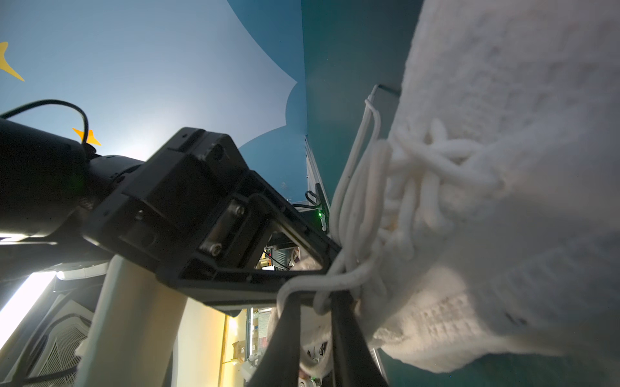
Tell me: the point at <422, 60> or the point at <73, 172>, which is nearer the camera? The point at <422, 60> is nearer.
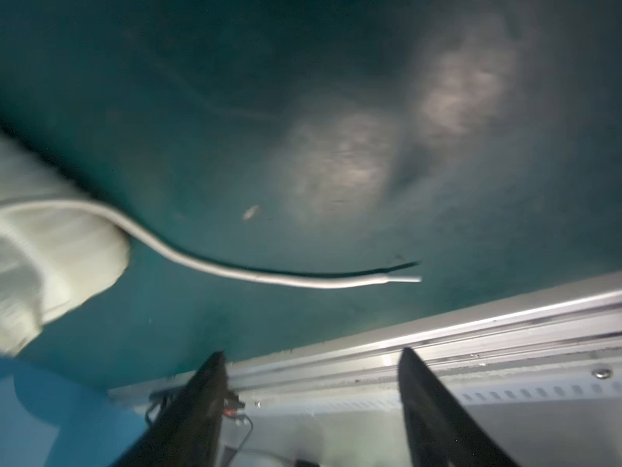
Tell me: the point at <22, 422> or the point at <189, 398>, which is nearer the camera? The point at <189, 398> is nearer.
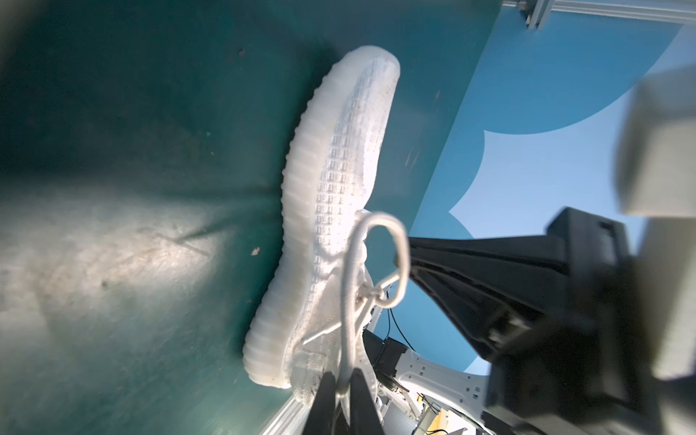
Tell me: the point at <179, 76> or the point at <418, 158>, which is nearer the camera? The point at <179, 76> is nearer.
